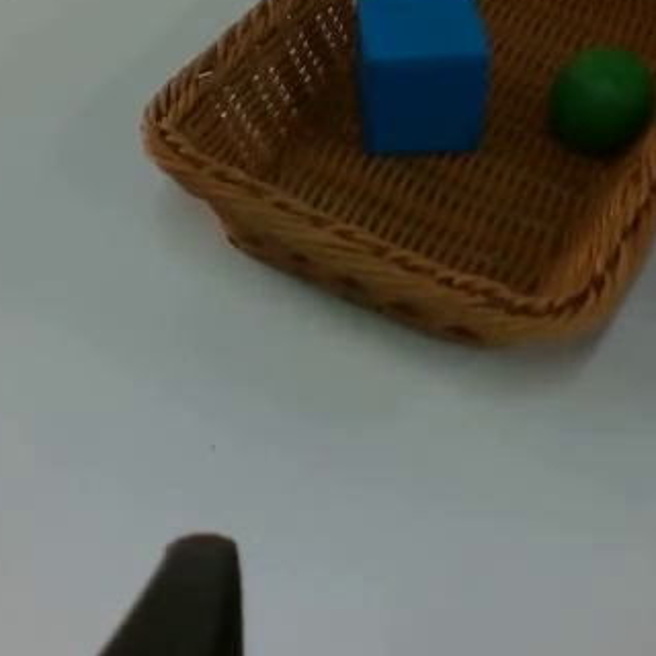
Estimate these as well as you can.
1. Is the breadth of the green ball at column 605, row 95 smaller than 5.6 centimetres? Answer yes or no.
yes
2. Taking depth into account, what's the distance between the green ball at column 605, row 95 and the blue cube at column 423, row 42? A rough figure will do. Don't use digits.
eight centimetres
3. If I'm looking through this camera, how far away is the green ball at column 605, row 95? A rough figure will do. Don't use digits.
fifty-two centimetres
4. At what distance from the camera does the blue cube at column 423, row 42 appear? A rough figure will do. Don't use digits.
fifty centimetres
